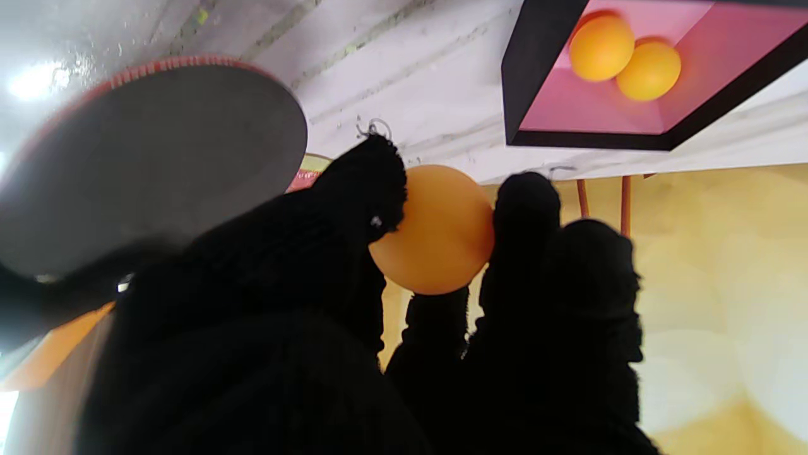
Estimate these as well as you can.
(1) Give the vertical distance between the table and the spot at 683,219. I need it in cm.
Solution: ~5 cm
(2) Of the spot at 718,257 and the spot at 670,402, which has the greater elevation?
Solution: the spot at 670,402
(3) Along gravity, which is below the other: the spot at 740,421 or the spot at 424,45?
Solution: the spot at 424,45
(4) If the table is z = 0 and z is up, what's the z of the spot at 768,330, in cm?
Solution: ~20 cm
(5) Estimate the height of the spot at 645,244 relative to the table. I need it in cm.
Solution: ~9 cm
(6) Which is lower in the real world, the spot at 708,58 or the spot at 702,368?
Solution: the spot at 708,58
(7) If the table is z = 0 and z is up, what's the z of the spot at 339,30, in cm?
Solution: ~0 cm
